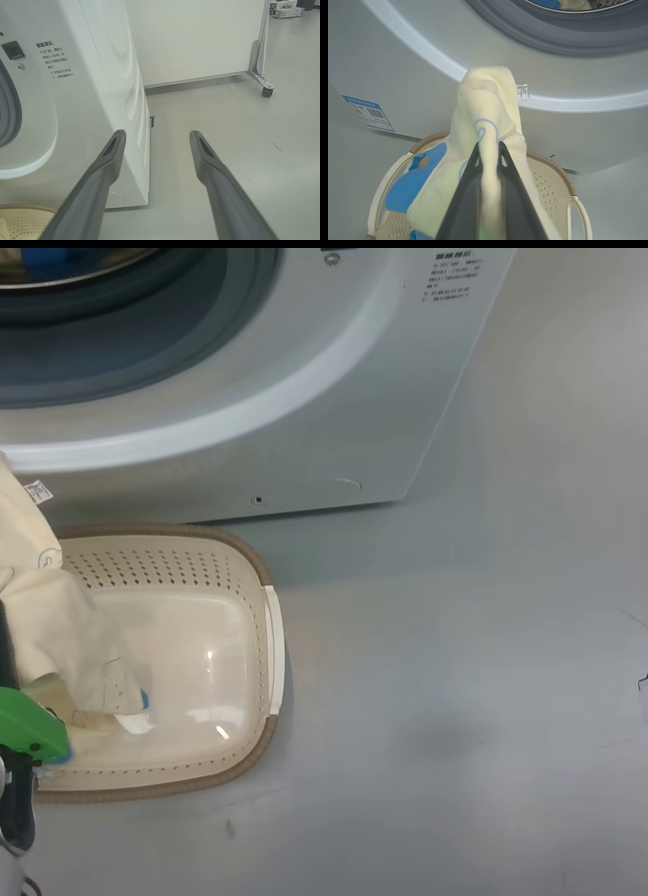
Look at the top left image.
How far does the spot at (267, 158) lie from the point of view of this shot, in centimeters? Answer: 57.6cm.
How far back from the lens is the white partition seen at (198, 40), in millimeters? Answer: 823mm.
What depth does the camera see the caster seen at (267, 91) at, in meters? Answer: 0.838m.
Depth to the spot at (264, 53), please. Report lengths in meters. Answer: 0.907m.
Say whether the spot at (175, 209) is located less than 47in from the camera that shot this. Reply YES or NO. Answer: YES.
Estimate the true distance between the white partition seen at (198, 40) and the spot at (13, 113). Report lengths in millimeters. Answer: 813mm.
